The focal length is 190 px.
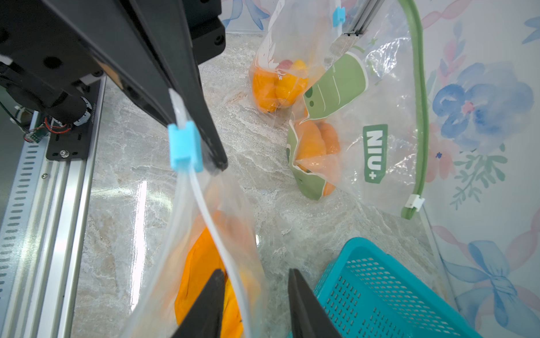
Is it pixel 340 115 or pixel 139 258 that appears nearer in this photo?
pixel 340 115

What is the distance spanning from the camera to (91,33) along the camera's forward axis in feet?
0.203

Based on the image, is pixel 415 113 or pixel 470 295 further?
pixel 470 295

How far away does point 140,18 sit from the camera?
0.219ft

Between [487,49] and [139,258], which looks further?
[487,49]

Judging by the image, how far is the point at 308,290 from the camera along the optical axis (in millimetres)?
86

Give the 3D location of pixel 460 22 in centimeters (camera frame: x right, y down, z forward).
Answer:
(37.8, -27.1, 40.8)

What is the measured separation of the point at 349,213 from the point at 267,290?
232mm

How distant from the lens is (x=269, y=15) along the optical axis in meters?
0.588

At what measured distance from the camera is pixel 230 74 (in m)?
0.497

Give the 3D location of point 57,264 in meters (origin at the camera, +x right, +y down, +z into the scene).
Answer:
(-0.370, 0.156, 0.316)

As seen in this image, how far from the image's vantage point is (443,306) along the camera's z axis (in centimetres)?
32.2

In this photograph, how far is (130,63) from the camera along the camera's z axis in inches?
2.63

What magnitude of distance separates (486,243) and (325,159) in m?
0.371

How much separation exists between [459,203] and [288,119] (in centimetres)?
40.4

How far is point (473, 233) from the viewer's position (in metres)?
0.412

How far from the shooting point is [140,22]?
2.67 inches

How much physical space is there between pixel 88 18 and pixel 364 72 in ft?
0.963

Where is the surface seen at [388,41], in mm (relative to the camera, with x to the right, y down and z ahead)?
(152, -153, 258)

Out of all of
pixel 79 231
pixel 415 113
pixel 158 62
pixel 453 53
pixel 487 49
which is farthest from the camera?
pixel 453 53

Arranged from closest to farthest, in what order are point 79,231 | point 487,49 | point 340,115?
point 340,115 < point 79,231 < point 487,49

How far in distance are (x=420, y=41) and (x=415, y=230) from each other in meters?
0.385

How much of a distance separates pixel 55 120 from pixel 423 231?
32.42 inches
